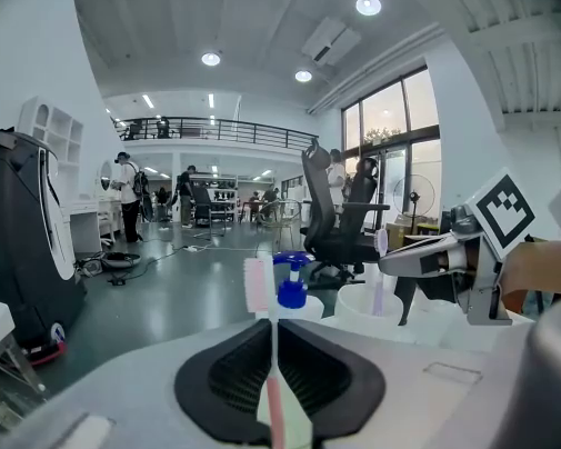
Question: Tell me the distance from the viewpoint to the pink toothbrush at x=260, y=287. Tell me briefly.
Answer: Close to 9.5 cm.

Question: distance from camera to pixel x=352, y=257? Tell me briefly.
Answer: 88.8 cm.

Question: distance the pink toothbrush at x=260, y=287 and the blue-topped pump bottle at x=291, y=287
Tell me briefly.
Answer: Just about 7.5 cm.

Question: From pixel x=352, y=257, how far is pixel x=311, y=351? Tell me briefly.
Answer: Close to 91.4 cm.

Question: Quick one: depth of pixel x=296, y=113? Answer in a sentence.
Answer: The camera is 592.0 cm from pixel x=296, y=113.

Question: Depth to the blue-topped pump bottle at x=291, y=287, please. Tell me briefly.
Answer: Approximately 16.1 cm.

